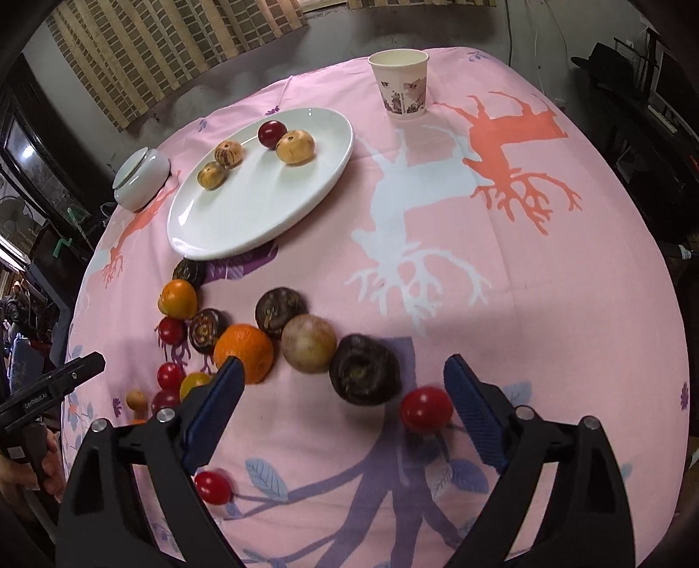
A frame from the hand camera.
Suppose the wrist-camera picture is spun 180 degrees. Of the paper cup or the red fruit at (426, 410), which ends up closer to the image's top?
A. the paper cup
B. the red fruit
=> B. the red fruit
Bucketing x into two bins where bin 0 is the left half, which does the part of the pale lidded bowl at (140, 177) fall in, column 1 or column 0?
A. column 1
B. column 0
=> B. column 0
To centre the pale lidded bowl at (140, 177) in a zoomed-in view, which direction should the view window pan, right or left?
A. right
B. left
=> B. left
